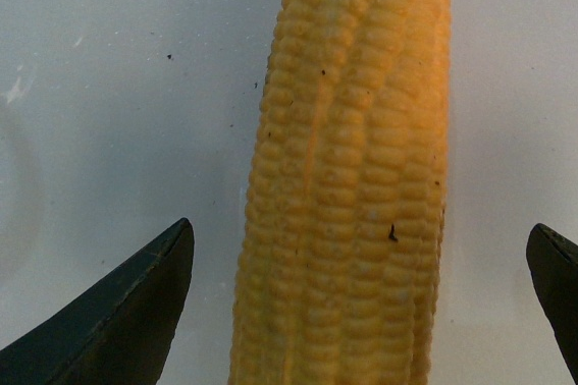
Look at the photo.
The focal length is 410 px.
The alignment correction needed for the corn at pixel (347, 172) in the end effector's frame is 0.4 centimetres left and 2.4 centimetres up.
